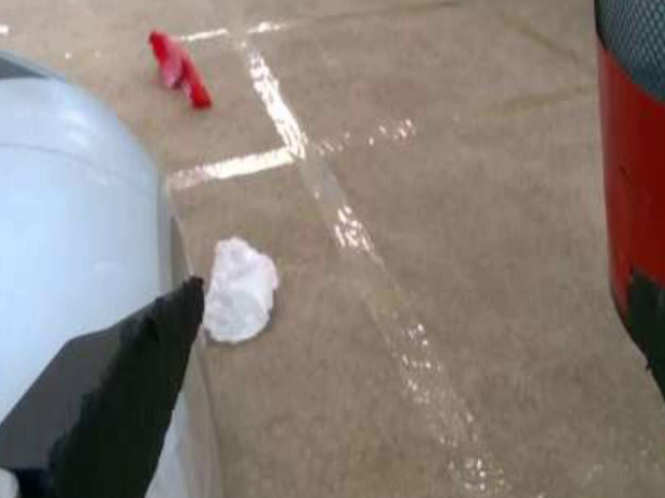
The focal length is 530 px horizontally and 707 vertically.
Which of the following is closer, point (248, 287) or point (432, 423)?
point (432, 423)

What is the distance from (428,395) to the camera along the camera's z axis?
0.482 meters

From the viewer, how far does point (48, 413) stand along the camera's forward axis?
0.085m

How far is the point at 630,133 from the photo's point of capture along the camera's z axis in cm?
32.2

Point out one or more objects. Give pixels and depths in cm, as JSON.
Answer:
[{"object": "tissue", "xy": [241, 289], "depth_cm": 57.4}, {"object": "red wrapper", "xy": [178, 69], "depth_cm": 105.6}]

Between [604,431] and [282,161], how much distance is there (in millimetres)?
551

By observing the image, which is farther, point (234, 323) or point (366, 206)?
point (366, 206)

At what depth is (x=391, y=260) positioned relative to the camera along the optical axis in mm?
631

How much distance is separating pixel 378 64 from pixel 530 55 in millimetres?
331

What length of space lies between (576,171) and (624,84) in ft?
1.547

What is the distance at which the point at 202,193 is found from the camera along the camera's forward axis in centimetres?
77.3

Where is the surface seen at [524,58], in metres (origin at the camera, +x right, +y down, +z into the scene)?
(0.415, -0.307, 1.113)

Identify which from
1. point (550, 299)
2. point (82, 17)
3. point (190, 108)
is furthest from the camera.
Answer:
point (82, 17)

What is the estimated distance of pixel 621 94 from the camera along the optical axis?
324mm

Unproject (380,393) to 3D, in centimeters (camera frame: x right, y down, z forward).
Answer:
(4.7, 10.3, 48.8)

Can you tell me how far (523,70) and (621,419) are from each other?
741 millimetres

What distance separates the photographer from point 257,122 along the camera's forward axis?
3.052 ft

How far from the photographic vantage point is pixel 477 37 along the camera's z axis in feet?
4.030
